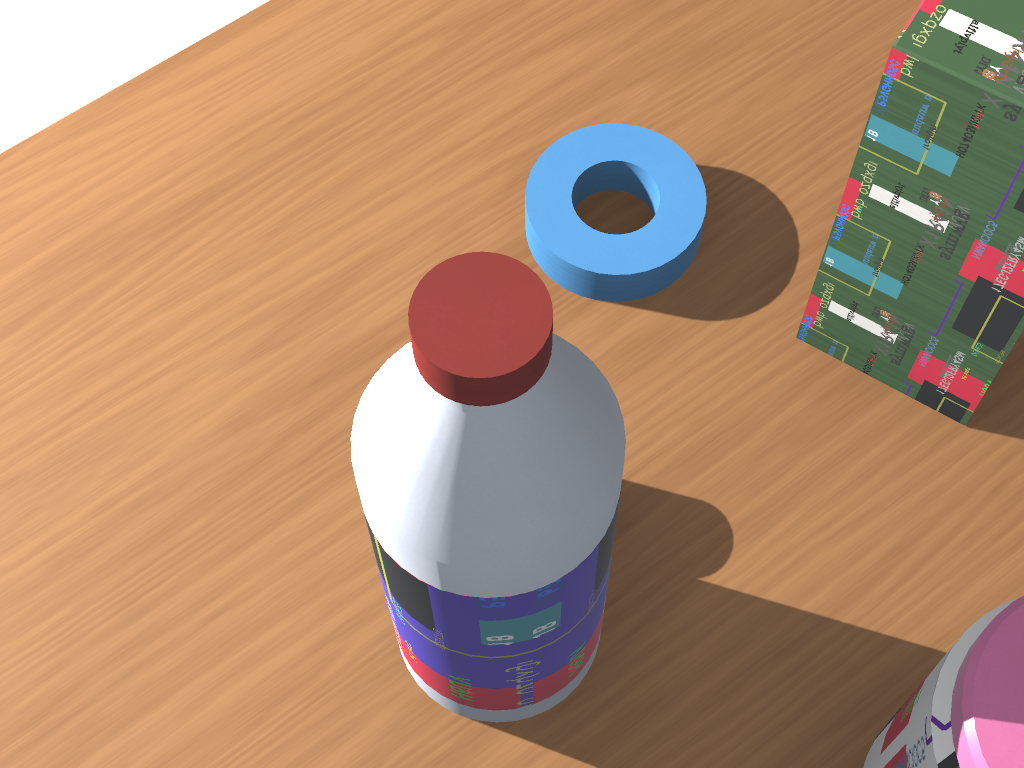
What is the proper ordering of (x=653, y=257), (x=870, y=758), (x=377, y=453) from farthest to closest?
(x=653, y=257), (x=870, y=758), (x=377, y=453)

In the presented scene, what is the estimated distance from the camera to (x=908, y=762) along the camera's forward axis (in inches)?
15.74

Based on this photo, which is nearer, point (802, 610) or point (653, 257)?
point (802, 610)

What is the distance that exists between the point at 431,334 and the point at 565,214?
0.241 m

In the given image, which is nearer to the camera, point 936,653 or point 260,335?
point 936,653

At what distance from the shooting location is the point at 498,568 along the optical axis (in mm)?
352

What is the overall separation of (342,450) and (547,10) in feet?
0.682

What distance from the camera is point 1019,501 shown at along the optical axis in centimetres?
51.1

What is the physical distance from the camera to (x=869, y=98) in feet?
1.929

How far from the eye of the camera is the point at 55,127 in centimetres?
58.6

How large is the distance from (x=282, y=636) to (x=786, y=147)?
264 mm

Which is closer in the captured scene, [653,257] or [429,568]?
[429,568]

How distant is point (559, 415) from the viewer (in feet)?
1.105

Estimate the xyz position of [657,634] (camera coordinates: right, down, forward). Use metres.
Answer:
(0.047, 0.082, 0.492)

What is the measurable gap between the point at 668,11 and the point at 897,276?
186 millimetres

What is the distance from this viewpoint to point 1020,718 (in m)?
0.358

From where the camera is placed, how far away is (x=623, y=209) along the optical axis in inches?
22.28

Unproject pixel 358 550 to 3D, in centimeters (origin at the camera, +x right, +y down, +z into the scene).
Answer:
(-5.2, 5.6, 50.6)

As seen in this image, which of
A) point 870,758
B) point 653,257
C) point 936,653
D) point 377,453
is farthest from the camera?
point 653,257

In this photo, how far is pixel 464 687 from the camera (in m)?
0.448

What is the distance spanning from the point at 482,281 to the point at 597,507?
0.070 m

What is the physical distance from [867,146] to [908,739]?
0.546 feet

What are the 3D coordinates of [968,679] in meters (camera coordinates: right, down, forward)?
(0.110, 0.071, 0.363)
